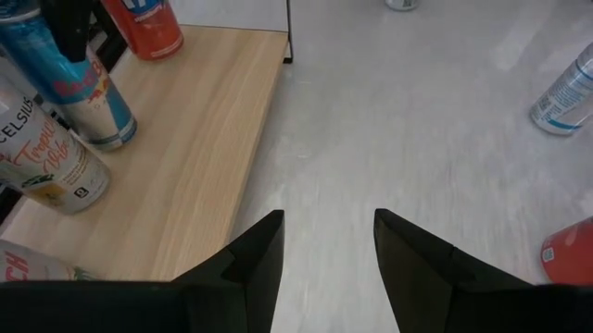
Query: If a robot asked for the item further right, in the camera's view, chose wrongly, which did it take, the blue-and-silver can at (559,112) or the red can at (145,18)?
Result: the red can
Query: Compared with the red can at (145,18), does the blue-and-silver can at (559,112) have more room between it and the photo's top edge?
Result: yes
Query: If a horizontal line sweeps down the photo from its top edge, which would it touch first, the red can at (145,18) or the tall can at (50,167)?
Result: the red can
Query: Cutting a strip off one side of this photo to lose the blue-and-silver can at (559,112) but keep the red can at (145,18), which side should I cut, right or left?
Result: right
